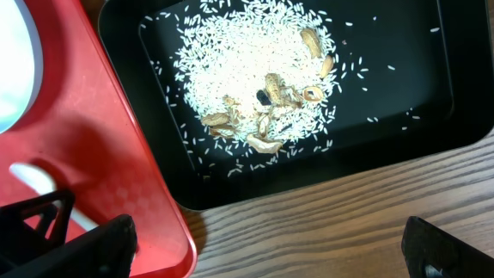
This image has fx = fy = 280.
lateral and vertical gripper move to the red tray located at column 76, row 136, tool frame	left 19.8 centimeters, down 5.5 centimeters
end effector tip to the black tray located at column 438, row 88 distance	21.4 centimeters
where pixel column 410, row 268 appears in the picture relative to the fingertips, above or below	below
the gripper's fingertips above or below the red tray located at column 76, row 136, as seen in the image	below
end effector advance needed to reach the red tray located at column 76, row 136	18.0 centimeters
